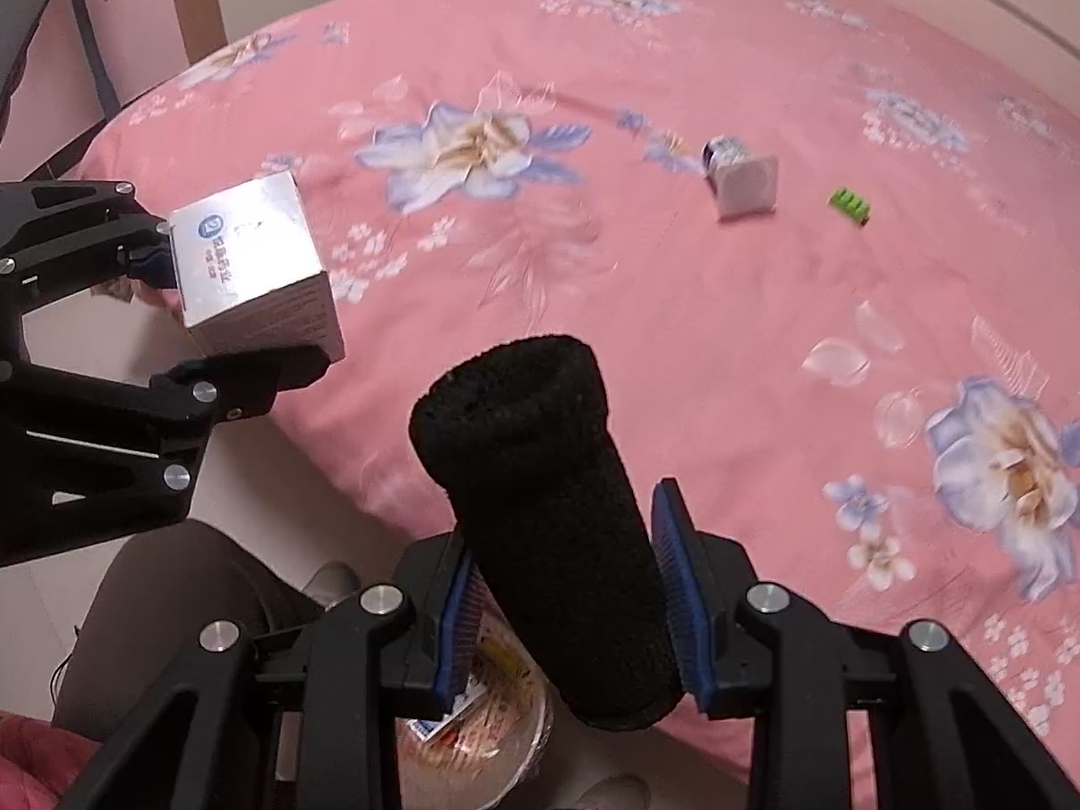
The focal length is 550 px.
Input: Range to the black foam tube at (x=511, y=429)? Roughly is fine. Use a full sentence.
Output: The black foam tube at (x=511, y=429) has a depth from the camera of 8 centimeters.
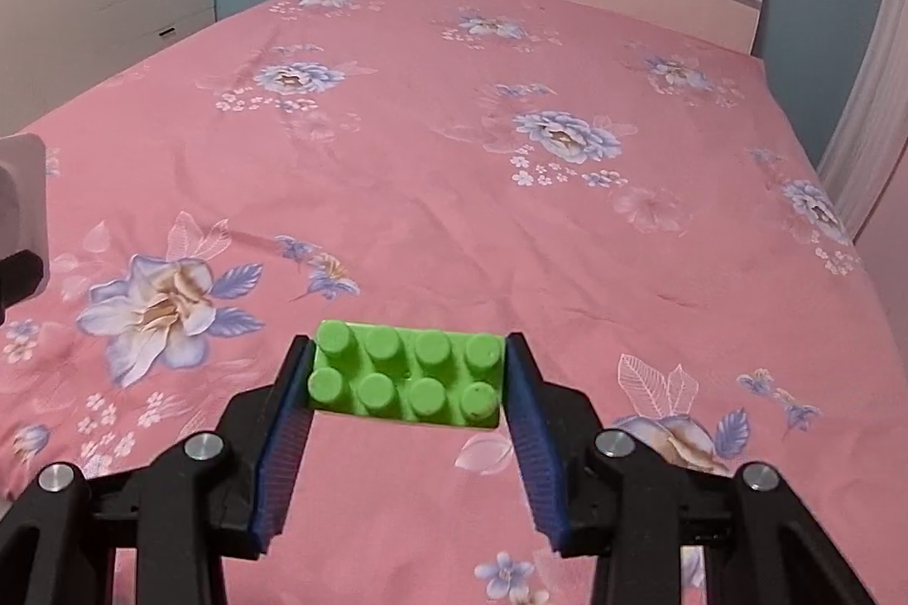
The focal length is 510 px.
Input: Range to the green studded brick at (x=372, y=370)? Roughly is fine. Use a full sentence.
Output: The green studded brick at (x=372, y=370) has a depth from the camera of 11 centimeters.
